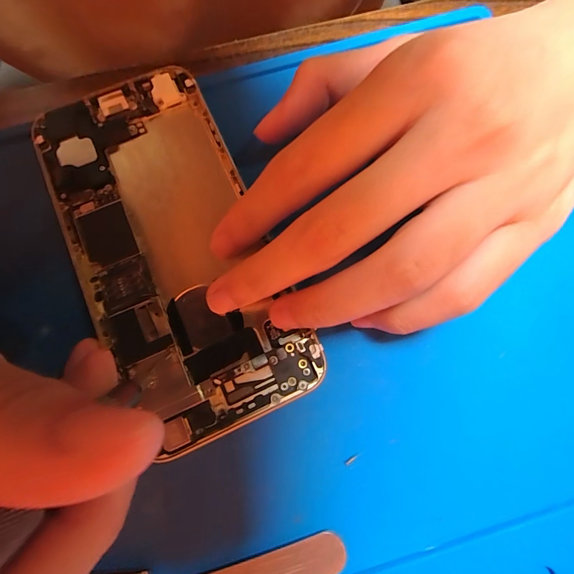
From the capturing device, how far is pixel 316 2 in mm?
204

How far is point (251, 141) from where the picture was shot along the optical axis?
0.427 ft

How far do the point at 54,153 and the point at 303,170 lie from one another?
10.2cm

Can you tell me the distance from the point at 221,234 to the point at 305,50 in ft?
0.314

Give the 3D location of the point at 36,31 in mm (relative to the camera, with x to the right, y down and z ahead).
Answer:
(-146, -149, 188)

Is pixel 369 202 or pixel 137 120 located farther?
pixel 137 120

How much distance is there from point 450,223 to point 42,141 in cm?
14.7

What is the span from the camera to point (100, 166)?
0.399 ft

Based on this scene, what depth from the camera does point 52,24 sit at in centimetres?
18.9

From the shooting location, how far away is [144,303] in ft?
0.363

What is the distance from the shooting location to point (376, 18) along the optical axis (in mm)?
145

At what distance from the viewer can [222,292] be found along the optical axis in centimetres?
10.5

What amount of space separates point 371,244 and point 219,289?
0.166 ft

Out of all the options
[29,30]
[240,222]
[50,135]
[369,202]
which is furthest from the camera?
[29,30]

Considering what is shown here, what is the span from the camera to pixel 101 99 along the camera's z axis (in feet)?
0.417

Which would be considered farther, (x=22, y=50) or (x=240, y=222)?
(x=22, y=50)

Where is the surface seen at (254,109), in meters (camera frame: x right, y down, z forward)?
(-0.014, -0.074, 0.133)

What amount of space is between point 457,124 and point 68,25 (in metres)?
0.240

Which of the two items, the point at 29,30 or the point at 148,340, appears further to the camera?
the point at 29,30

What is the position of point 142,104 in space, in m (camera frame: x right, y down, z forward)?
(-0.058, -0.074, 0.130)

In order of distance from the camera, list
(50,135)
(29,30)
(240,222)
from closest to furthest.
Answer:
1. (240,222)
2. (50,135)
3. (29,30)

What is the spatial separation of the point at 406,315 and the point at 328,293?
23mm

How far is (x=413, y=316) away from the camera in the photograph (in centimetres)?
9.0
